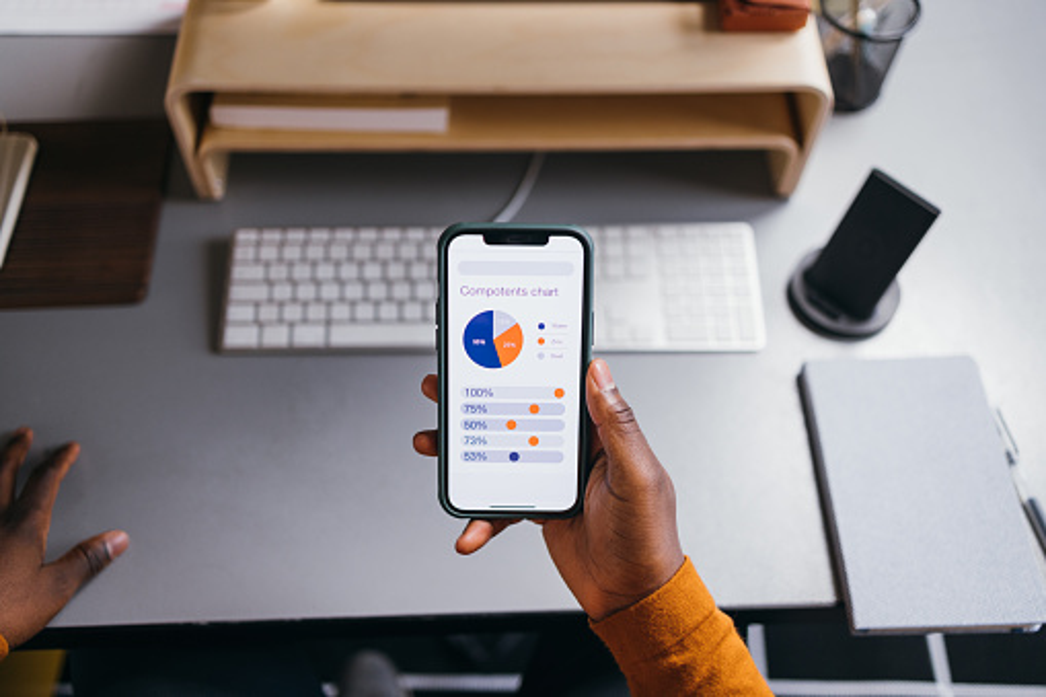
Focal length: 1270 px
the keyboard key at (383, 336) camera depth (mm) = 871
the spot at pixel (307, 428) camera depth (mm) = 855
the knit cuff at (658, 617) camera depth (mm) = 752
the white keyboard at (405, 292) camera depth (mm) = 884
